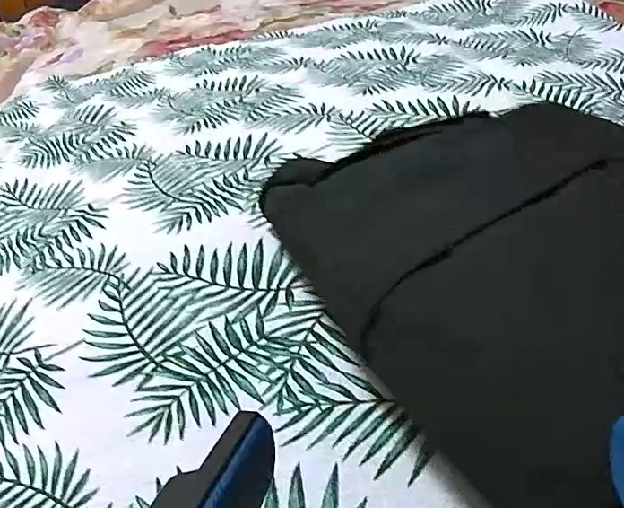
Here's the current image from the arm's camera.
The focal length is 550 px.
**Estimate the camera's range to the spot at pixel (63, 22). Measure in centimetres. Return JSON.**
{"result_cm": 132.1}

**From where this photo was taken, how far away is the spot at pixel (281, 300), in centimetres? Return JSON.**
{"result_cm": 33.0}

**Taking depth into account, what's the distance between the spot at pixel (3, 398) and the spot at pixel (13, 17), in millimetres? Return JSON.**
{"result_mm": 1602}

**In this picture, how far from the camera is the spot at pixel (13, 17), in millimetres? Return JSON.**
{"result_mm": 1441}

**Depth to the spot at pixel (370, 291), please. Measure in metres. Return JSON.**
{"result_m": 0.255}

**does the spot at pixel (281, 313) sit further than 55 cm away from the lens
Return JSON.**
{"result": false}

